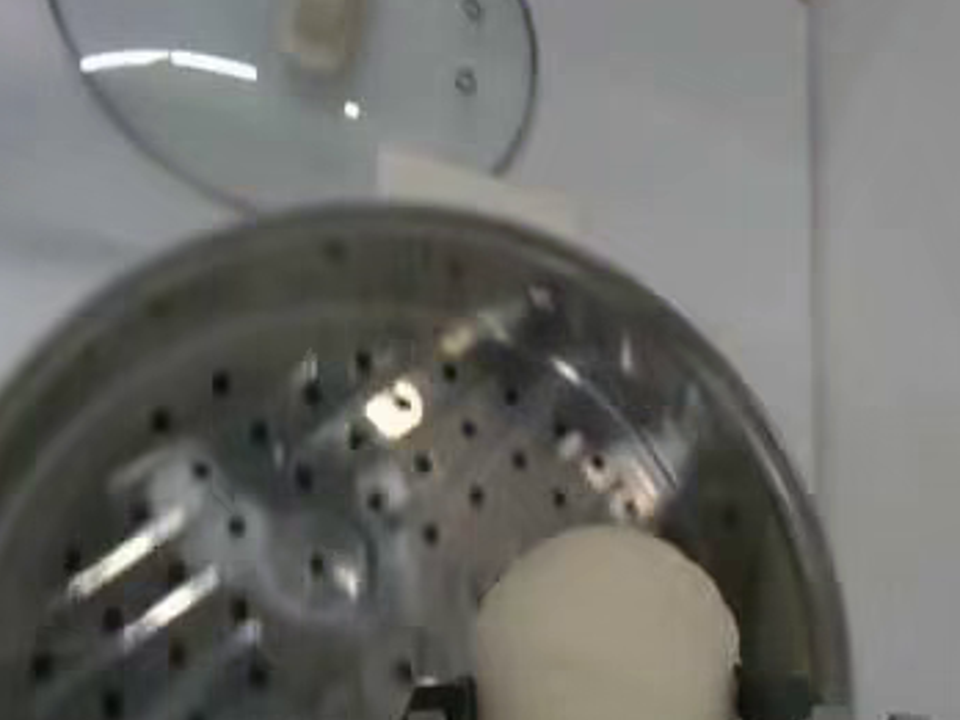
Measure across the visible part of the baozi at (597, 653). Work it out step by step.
Real size ≈ 6.8 cm
Endpoints: (478, 653), (737, 653)
Apparent size = 737 - 478 = 259 px
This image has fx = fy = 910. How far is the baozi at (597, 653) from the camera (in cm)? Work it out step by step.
Distance = focal length · real size / apparent size = 910 · 6.8 / 259 = 23.9 cm
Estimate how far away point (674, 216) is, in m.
0.63
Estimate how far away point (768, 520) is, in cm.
35.8
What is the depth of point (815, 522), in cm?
35.2
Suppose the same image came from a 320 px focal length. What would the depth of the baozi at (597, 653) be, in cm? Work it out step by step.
Distance = focal length · real size / apparent size = 320 · 6.8 / 259 = 8.4 cm
